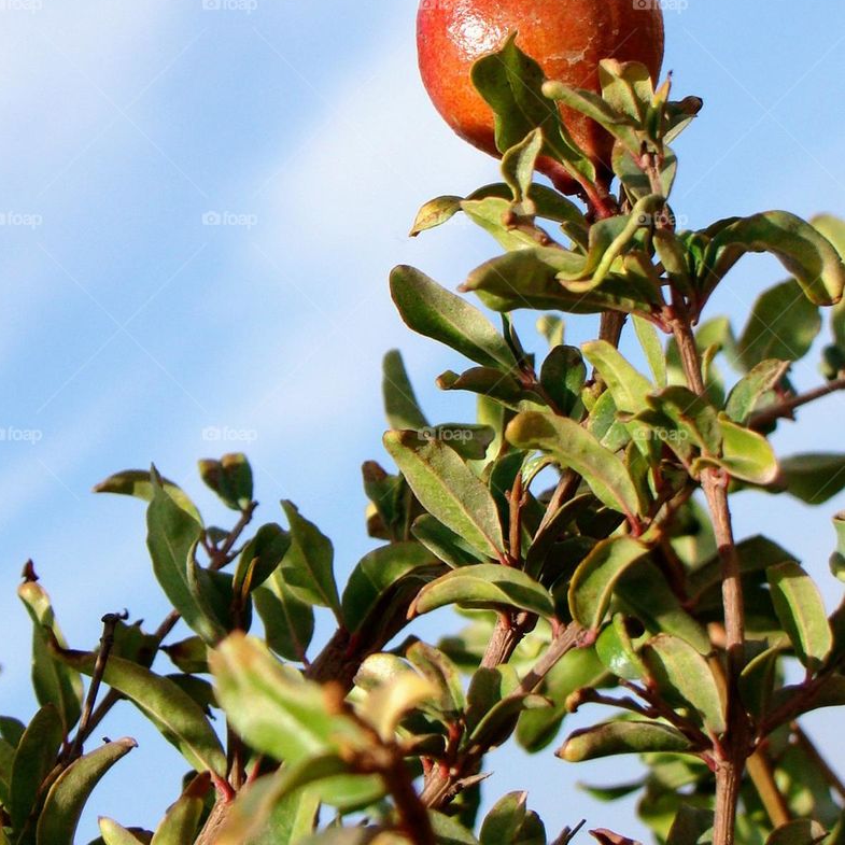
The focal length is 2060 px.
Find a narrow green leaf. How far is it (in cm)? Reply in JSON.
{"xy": [163, 708], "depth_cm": 41.8}
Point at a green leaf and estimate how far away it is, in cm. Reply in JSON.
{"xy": [551, 292], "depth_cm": 39.1}
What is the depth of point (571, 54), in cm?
42.9
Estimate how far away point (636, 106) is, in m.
0.407
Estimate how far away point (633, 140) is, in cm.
40.2
